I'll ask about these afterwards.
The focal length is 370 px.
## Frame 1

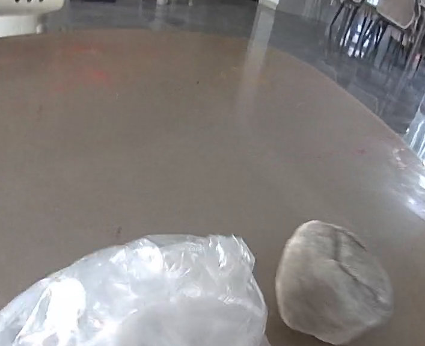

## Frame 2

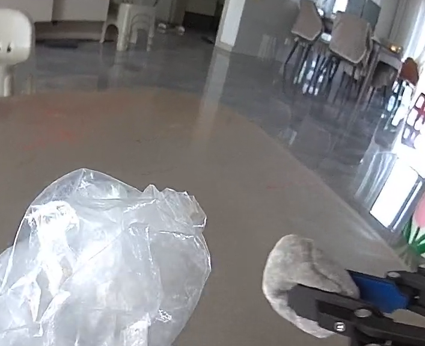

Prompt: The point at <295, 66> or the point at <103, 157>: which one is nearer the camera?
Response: point at <103, 157>

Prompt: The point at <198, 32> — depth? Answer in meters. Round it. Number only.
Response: 4.65

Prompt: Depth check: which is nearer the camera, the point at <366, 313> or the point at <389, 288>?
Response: point at <366, 313>

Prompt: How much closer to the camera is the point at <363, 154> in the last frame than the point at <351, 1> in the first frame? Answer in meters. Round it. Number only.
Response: 1.39

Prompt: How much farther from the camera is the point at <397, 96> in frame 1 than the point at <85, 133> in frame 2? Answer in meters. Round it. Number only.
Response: 1.96

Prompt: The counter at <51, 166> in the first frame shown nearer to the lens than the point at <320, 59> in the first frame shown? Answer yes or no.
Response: yes

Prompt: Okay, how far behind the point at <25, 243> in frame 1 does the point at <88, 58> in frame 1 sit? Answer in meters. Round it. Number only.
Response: 0.20

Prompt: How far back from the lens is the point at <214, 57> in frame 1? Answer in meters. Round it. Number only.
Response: 0.43

